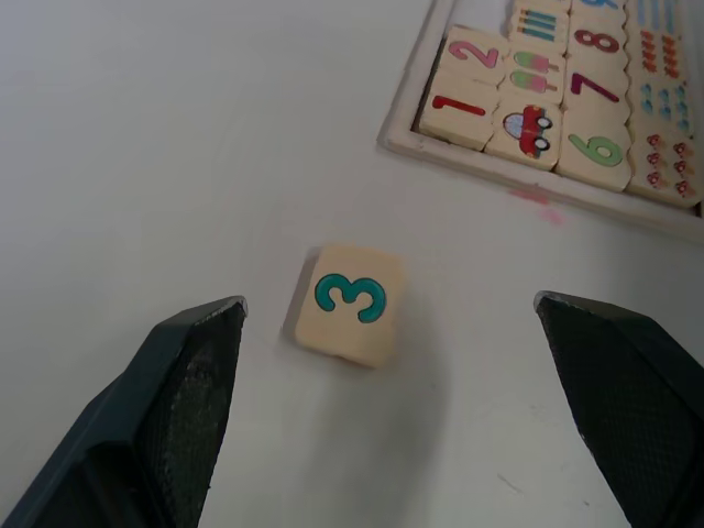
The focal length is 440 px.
Question: Find the distance between point <634, 141> and point <502, 42>.
A. 0.05 m B. 0.07 m
Answer: B. 0.07 m

Question: how far apart point <330, 209> and point <143, 407>
A. 0.04 m B. 0.03 m C. 0.10 m D. 0.07 m
Answer: C. 0.10 m

Question: Tell me how far it is between point <639, 208> and point <409, 240>.
A. 0.04 m B. 0.09 m
Answer: B. 0.09 m

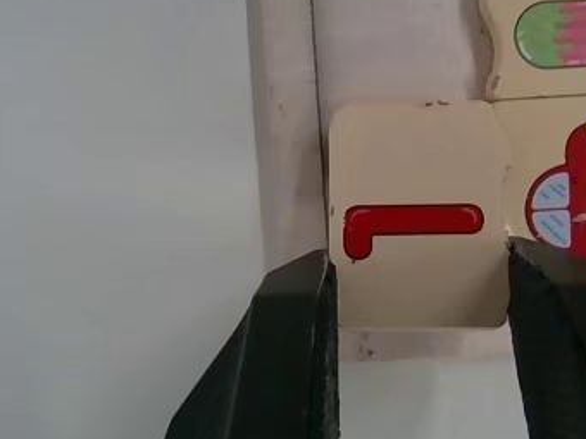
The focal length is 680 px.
Question: Find the distance between point <578, 105> and point <290, 319>.
A. 0.01 m B. 0.03 m C. 0.06 m
Answer: C. 0.06 m

Question: how far apart point <147, 76> and point <378, 327>
[metres] Roughly is fine.
Answer: 0.06 m.

Question: Tell me how far it is between point <128, 388> and point <500, 205>.
A. 0.04 m B. 0.07 m C. 0.13 m D. 0.02 m
Answer: B. 0.07 m

